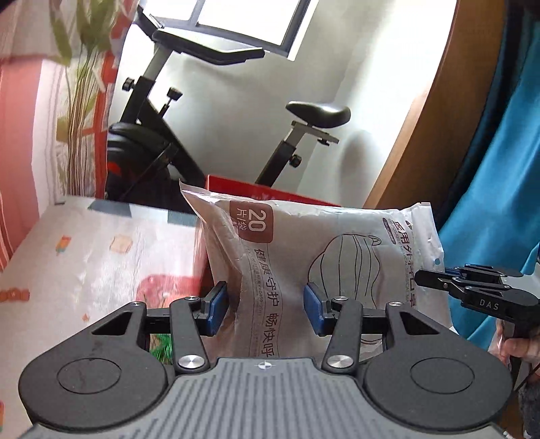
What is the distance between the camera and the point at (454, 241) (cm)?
55.6 centimetres
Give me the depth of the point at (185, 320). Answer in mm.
83 millimetres
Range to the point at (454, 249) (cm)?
55.3 centimetres
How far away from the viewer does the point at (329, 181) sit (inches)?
43.1 inches
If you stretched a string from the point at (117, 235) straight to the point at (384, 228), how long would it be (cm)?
44.6 centimetres
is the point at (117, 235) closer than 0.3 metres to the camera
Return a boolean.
false
